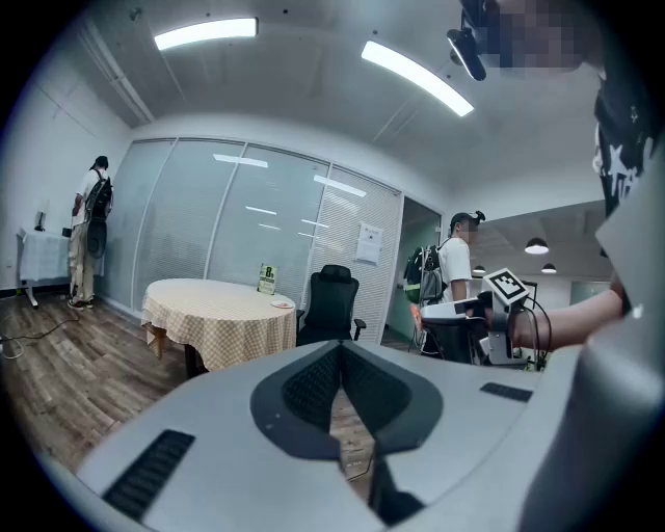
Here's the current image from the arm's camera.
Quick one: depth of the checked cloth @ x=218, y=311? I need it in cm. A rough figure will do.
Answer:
63 cm.
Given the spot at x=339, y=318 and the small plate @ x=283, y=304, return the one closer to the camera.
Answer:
The small plate @ x=283, y=304.
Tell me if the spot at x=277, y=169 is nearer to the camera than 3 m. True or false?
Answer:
True.
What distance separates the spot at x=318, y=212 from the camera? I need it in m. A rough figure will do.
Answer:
1.77 m.
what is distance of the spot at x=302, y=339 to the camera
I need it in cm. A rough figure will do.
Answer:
121 cm.
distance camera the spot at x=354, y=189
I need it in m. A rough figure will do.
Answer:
1.91 m.
